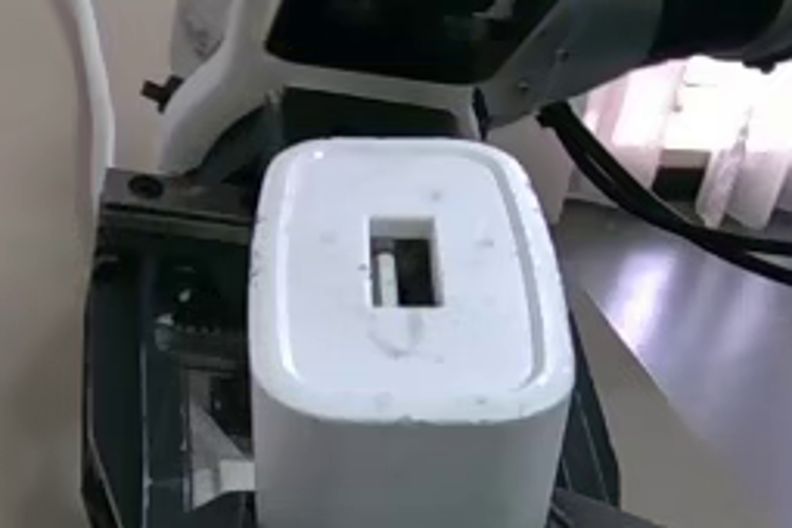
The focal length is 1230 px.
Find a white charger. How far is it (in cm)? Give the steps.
Location: (402, 470)
Opposite edges: (256, 468), (557, 468)
Apparent size = 557 - 256 = 301 px
Actual size ~ 2.2 cm
Distance from the camera = focal length * actual size / apparent size = 1230 * 2.2 / 301 = 9.0 cm
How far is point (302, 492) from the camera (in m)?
0.09
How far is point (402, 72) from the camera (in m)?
0.20
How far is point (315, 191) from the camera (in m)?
0.10
